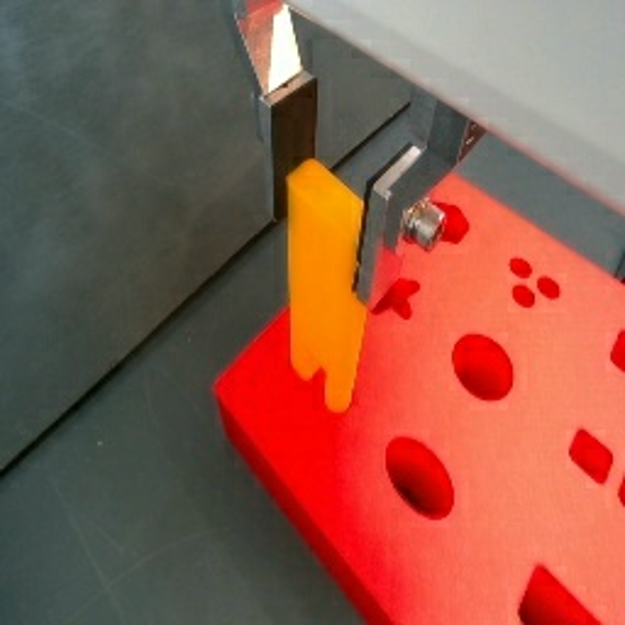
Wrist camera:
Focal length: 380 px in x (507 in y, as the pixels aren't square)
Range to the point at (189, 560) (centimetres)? 22.5 centimetres
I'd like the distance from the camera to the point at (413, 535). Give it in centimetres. 18.6 centimetres
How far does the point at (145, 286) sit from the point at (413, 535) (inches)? 8.9 inches
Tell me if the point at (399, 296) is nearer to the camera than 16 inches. yes
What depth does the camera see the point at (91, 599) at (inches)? 8.5 inches
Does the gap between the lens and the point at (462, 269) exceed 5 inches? yes
